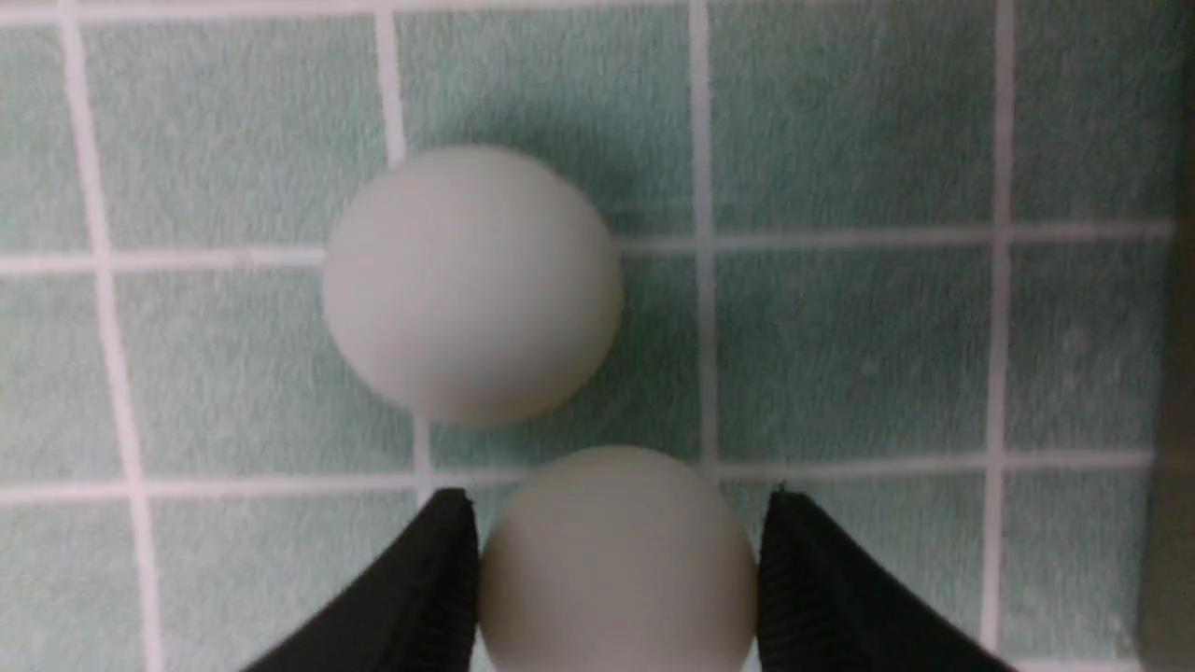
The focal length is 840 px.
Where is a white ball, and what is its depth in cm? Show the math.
Location: (474, 281)
Edges: (323, 284), (621, 284)
Apparent size = 621 - 323 = 298 px
Actual size ~ 4.1 cm
Depth = focal length * actual size / apparent size = 840 * 4.1 / 298 = 11.6 cm
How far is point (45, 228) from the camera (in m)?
0.137
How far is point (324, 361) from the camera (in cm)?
14.1
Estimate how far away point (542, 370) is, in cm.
11.5
